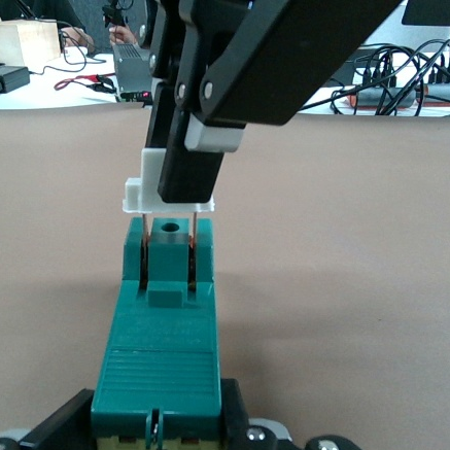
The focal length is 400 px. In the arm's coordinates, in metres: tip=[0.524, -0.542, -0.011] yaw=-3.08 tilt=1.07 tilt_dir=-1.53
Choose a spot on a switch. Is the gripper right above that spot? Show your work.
Switch: at (159, 361)
Going straight down, the gripper lands at: (157, 402)
Offset right in the picture: about 0.002 m
Offset up in the picture: about -0.008 m (as if seen from straight overhead; perspective puts the point's pixel above the landing spot)
Picture right, in the arm's axes = (cos(yaw), sin(yaw)) = (cos(-3.08), sin(-3.08)) = (-0.998, -0.062)
Picture up, in the arm's axes = (-sin(yaw), cos(yaw)) = (0.062, -0.998)
Move = offset right * picture right + offset up * picture up = 0.002 * (-0.998, -0.062) + (-0.008) * (0.062, -0.998) = (-0.002, 0.008) m
New position = tip + move = (0.524, -0.542) + (-0.002, 0.008) = (0.522, -0.534) m
Length of the move = sqrt((-0.002)^2 + 0.008^2) = 0.008 m
Lined up (within 0.02 m)? 0.008 < 0.02, so yes
